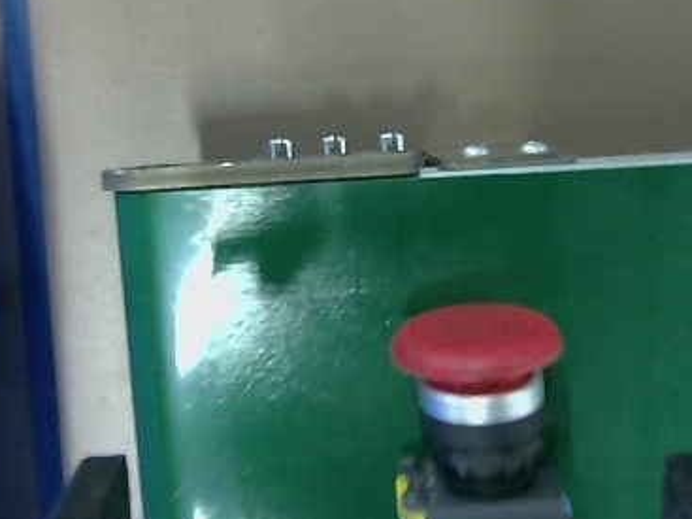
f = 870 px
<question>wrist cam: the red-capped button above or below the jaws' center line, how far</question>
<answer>Up: 0.5 centimetres.</answer>
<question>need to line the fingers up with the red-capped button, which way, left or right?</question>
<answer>Right.</answer>
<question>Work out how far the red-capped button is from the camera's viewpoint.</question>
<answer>Around 21.3 centimetres.</answer>
